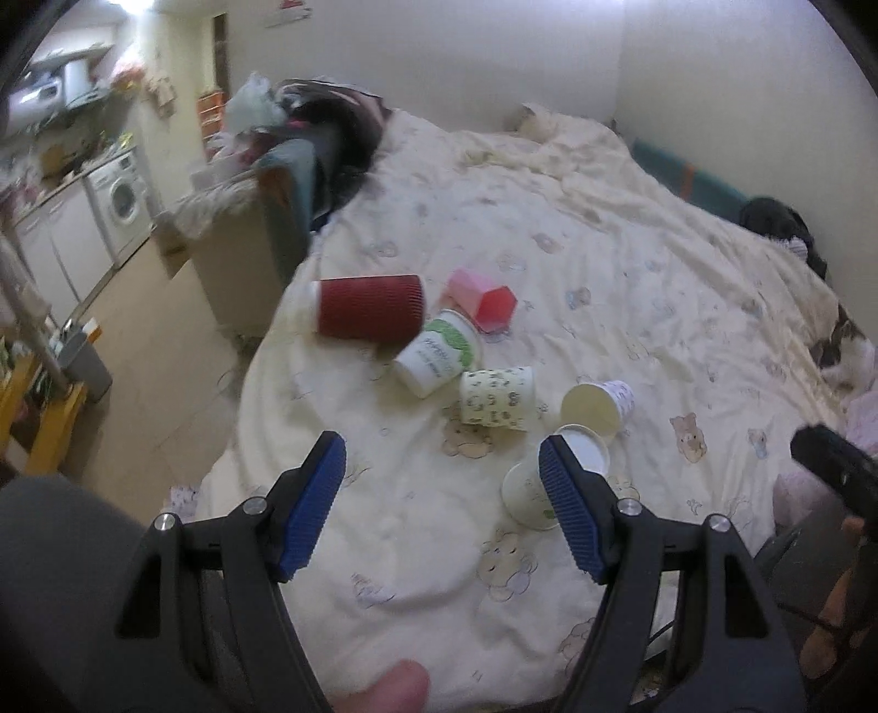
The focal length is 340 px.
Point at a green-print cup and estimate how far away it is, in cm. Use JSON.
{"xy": [496, 397], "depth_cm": 31.1}
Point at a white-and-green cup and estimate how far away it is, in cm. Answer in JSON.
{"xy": [439, 352], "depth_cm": 34.7}
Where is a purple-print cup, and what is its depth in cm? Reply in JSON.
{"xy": [601, 405], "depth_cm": 30.1}
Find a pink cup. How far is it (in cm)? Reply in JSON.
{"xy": [487, 298], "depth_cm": 42.2}
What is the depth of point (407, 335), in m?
0.381
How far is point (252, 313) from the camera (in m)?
0.932
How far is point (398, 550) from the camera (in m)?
0.222
